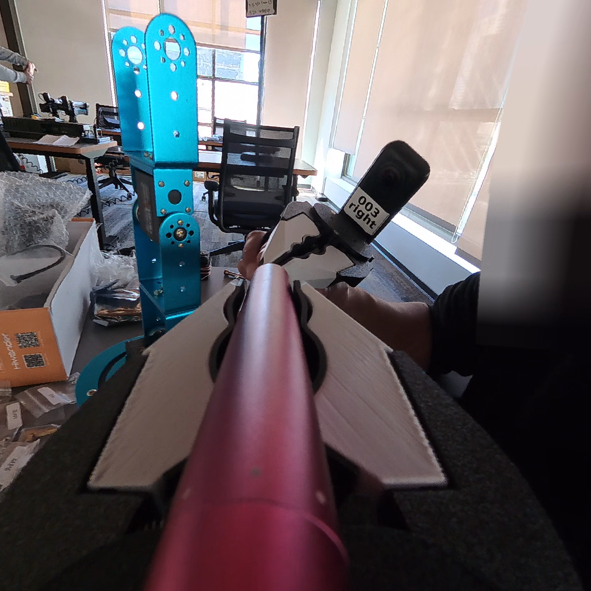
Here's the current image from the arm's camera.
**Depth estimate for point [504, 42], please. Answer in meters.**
2.188

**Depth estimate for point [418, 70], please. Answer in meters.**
3.075

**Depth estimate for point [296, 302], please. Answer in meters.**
0.122

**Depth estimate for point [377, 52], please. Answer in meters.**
3.928

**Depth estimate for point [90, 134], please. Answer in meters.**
2.423

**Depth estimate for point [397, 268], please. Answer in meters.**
3.103

